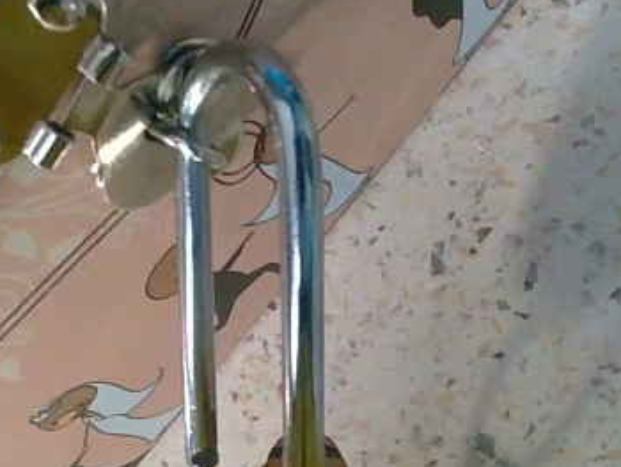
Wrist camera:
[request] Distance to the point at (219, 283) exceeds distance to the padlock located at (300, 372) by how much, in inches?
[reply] about 1.9 inches
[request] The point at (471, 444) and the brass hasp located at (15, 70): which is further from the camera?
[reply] the point at (471, 444)
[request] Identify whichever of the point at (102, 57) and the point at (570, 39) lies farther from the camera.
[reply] the point at (570, 39)
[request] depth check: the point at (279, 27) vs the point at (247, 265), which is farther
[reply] the point at (247, 265)
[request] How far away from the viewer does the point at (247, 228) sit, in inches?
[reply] about 4.5 inches
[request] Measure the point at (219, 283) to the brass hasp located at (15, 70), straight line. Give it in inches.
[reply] about 2.4 inches
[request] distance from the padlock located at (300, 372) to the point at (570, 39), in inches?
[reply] about 3.1 inches
